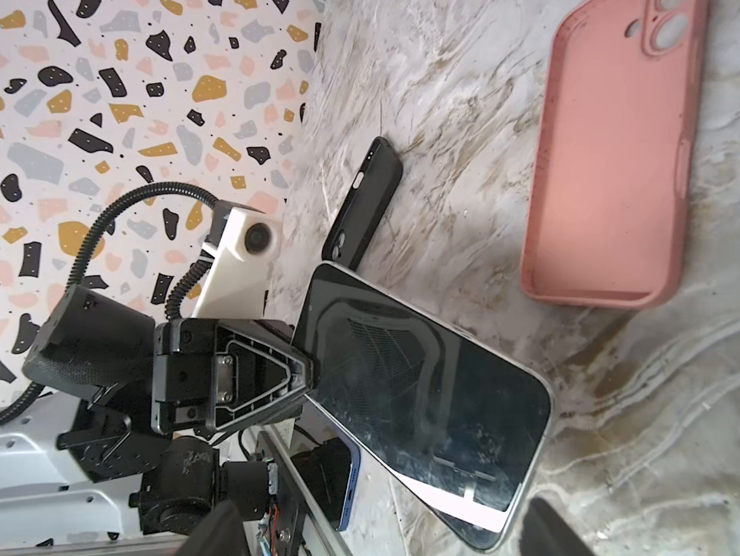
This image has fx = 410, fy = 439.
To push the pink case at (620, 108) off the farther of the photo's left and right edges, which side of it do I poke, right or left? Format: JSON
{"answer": "right"}
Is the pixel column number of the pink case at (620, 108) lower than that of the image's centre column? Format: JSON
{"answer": "no"}
